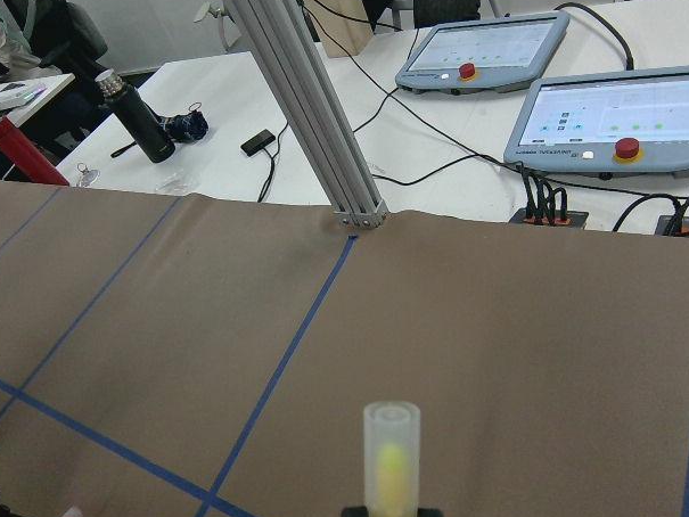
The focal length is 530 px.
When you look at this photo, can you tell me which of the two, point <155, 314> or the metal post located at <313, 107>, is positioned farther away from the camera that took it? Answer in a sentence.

It's point <155, 314>.

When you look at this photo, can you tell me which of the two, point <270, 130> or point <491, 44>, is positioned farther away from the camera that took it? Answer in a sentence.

It's point <270, 130>.

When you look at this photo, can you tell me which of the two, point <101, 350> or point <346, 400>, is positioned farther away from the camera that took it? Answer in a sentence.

It's point <101, 350>.

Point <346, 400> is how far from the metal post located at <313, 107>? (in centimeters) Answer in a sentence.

They're about 31 cm apart.

